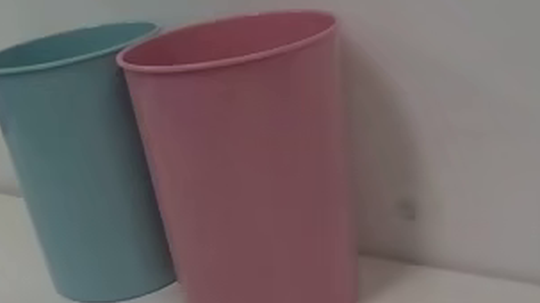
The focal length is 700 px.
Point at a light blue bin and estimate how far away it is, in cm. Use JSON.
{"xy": [72, 134], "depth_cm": 56.6}
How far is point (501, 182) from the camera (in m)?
0.532
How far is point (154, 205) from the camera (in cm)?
61.2
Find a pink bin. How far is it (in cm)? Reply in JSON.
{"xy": [246, 150], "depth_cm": 47.0}
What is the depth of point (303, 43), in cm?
45.0
